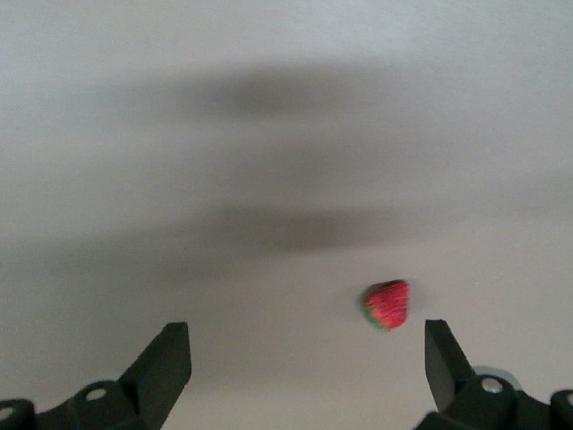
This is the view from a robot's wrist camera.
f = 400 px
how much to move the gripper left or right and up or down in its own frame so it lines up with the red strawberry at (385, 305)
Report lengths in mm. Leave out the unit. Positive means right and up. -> (+51, -48)
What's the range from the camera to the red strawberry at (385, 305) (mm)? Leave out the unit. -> 301
